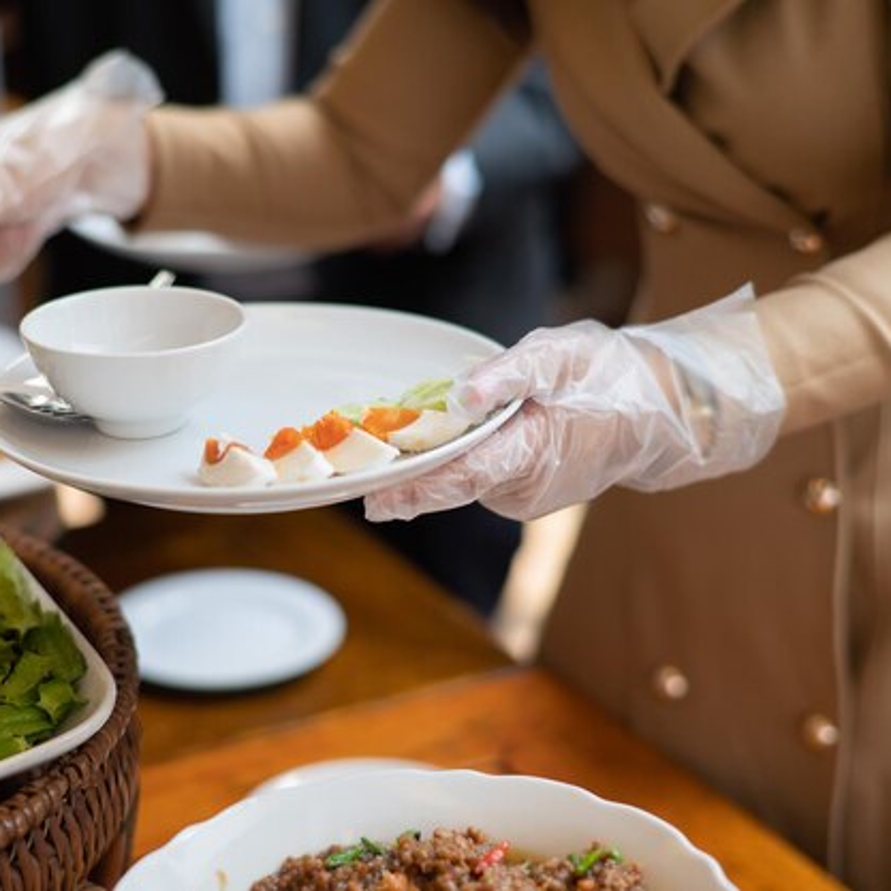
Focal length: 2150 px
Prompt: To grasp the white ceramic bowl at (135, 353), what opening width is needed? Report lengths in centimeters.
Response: About 9 cm

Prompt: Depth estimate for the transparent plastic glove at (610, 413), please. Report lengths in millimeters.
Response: About 987 mm

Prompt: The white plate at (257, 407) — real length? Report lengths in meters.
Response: About 0.24 m

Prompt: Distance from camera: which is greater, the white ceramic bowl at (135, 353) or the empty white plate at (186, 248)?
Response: The empty white plate

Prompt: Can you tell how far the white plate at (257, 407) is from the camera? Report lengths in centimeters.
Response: About 102 cm

